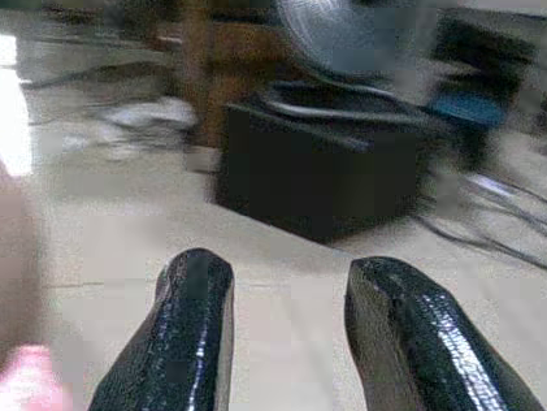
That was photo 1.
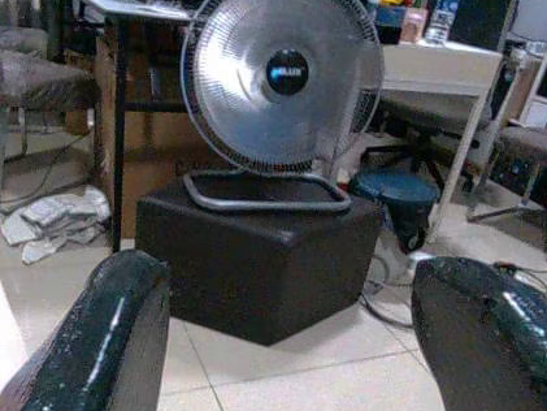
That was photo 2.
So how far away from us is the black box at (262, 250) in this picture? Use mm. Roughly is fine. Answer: Roughly 1100 mm.
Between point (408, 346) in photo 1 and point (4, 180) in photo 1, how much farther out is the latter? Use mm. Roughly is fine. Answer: Roughly 708 mm.
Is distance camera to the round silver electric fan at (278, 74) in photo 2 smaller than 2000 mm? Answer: Yes.
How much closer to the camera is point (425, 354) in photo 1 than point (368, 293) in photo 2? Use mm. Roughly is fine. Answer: 1393 mm.
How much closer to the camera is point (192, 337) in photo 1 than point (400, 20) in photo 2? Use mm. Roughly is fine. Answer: 1338 mm.
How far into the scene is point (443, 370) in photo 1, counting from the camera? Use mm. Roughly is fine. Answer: Roughly 63 mm.
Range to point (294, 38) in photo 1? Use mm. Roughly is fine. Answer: Roughly 1213 mm.
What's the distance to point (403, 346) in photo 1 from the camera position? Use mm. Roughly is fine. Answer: Roughly 69 mm.
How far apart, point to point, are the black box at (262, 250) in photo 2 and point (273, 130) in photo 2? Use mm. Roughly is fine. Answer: Roughly 262 mm.
